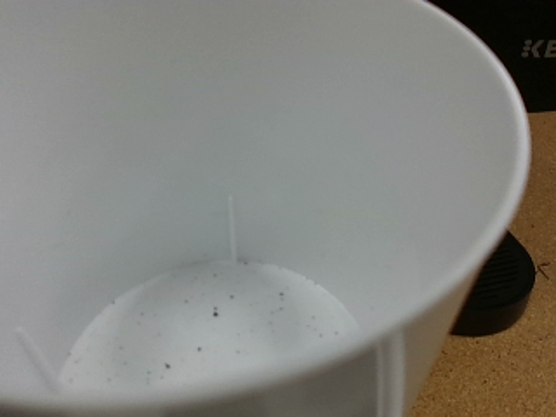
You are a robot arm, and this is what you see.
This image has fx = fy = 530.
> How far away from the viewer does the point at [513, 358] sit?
Approx. 41.1 cm
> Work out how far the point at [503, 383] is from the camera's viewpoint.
Approx. 39.4 cm
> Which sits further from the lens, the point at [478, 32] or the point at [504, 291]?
The point at [504, 291]
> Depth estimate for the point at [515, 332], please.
Approx. 43.1 cm
